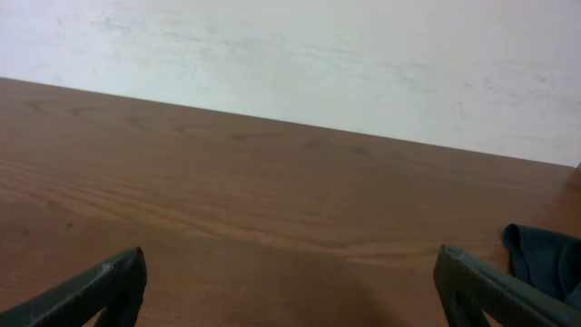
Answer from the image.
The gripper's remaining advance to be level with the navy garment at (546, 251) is 0.192m.
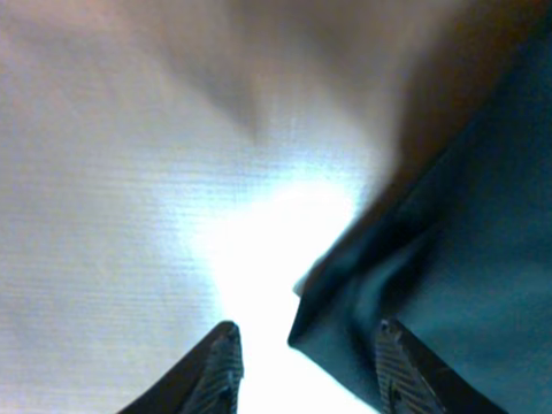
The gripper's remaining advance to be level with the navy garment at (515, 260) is 0.055m.
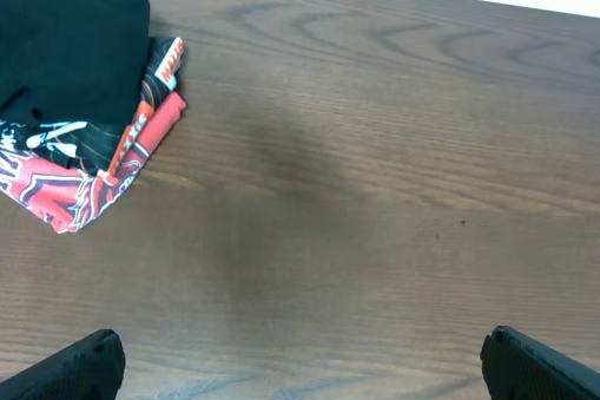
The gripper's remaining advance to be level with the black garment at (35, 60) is 0.267m.
